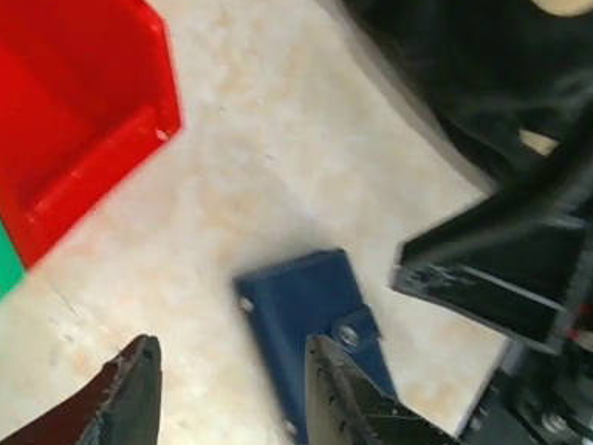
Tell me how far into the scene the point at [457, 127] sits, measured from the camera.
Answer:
About 51.8 centimetres.
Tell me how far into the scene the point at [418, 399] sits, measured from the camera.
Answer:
About 43.5 centimetres.
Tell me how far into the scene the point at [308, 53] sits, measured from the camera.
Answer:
About 47.8 centimetres.
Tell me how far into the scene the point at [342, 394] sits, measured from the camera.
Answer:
About 10.7 centimetres.
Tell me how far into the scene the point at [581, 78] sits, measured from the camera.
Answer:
About 47.4 centimetres.
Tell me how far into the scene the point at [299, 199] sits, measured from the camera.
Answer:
About 43.3 centimetres.
